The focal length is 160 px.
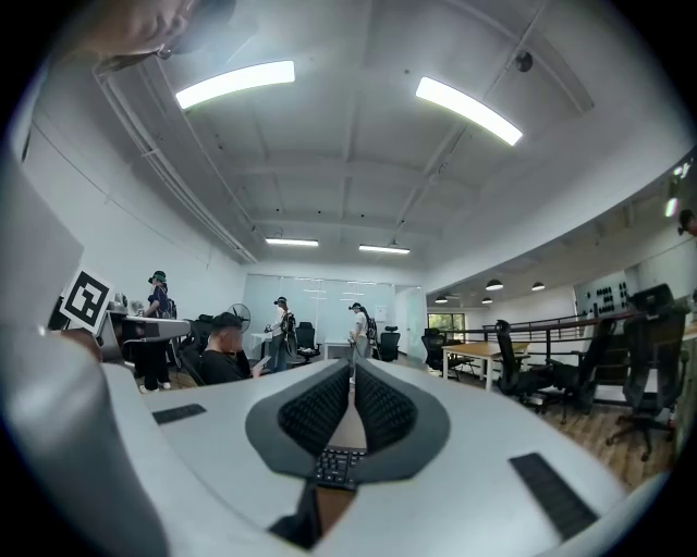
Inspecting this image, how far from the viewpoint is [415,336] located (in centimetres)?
472.2

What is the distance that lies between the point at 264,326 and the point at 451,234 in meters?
5.42

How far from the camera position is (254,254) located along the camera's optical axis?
4.44m

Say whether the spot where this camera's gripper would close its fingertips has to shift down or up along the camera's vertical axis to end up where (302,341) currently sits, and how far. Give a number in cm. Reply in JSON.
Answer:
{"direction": "down", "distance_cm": 148.0}

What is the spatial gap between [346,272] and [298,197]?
2.36 meters

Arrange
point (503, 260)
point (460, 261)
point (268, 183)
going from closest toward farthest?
point (503, 260) → point (268, 183) → point (460, 261)

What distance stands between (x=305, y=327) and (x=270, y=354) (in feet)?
3.85

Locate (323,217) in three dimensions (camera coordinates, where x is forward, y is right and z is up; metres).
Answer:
(3.868, -0.716, 1.544)

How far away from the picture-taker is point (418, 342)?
14.931 ft

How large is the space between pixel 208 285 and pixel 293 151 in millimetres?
3321

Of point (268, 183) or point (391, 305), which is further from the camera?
point (391, 305)

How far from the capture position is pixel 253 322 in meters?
4.00

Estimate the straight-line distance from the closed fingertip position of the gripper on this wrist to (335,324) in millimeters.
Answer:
4351

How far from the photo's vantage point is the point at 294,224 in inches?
161.40

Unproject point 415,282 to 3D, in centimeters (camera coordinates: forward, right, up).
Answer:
(481.9, 189.3, -8.0)

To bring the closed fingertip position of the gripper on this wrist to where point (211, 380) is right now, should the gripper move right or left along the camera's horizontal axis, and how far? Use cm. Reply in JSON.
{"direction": "left", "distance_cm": 73.1}

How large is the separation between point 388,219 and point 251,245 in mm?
3920

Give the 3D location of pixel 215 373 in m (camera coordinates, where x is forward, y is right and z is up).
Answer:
(0.641, -0.722, -0.493)

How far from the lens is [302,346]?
3815 millimetres

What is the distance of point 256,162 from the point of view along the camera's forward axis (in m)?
2.32

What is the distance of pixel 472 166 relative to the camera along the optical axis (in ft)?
7.20

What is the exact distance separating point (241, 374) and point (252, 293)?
4.14 m

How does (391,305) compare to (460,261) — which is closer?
(460,261)

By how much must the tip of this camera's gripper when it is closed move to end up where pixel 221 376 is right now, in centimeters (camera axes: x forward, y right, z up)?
(53.7, -67.4, -45.2)

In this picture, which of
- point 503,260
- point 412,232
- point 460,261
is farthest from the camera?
point 412,232

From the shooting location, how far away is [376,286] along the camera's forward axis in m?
4.67

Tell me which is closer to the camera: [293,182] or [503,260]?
[503,260]
